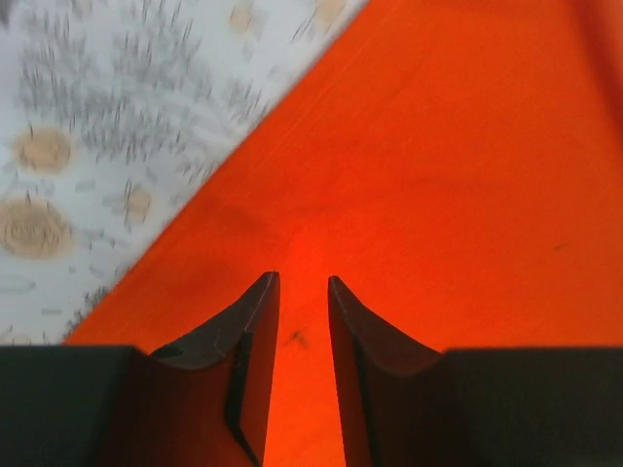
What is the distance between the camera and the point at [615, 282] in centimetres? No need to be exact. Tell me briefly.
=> Somewhere near 26 cm.
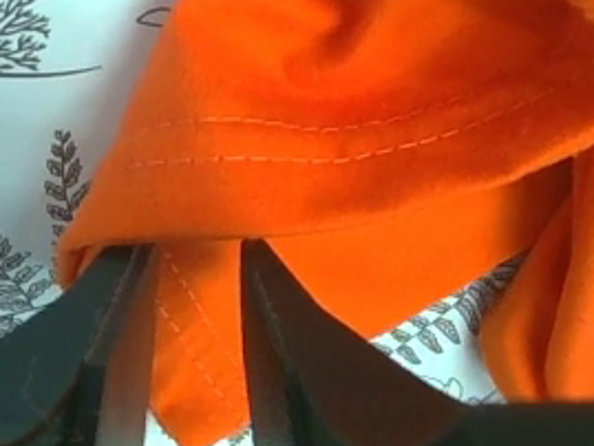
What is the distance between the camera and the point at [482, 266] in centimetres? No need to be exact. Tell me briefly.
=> Somewhere near 18 cm.
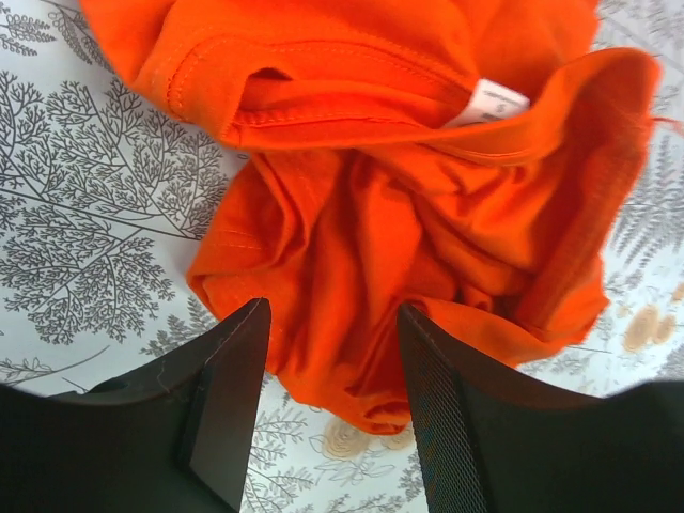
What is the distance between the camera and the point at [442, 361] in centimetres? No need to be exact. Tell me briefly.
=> Somewhere near 9 cm.
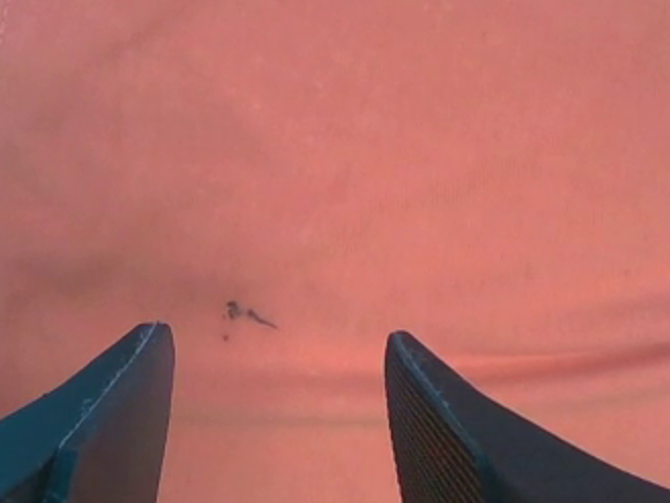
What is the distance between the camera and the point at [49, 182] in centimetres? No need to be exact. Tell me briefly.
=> Somewhere near 20 cm.
